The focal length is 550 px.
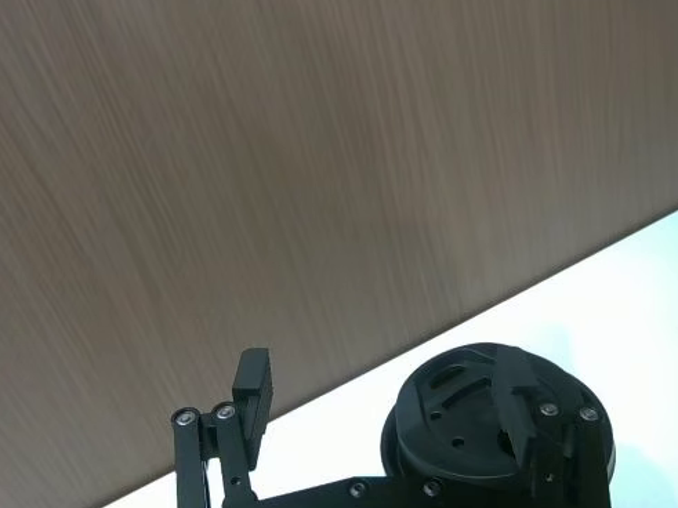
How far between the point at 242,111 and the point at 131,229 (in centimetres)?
9.8

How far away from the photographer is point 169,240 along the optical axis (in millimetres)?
340

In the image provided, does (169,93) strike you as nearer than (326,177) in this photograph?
Yes

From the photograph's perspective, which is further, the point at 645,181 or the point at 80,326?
the point at 645,181

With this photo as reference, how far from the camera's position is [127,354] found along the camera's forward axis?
13.83 inches

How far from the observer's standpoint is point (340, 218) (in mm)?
380

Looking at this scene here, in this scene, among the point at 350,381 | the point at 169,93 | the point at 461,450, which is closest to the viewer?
the point at 461,450

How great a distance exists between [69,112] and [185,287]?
0.400 feet

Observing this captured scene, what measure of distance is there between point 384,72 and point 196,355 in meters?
0.227

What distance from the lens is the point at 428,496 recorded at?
0.133m

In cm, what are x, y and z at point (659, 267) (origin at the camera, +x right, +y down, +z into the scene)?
(26.6, 1.1, 43.7)

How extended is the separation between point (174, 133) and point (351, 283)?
0.523 feet

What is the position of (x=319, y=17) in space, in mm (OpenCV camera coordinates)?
(-12, -146, 334)

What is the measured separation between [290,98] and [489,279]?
0.223 m

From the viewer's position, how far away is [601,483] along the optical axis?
13.7 cm

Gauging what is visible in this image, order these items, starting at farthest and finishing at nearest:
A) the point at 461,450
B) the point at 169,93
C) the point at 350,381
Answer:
the point at 350,381, the point at 169,93, the point at 461,450

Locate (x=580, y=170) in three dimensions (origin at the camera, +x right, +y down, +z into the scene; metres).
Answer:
(0.206, -0.071, 0.452)

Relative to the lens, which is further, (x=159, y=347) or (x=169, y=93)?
(x=159, y=347)

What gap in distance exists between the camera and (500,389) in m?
0.169

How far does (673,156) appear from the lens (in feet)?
1.612

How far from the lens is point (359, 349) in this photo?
0.419 m

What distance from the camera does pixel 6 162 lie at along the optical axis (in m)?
0.296

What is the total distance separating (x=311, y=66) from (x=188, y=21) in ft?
0.251
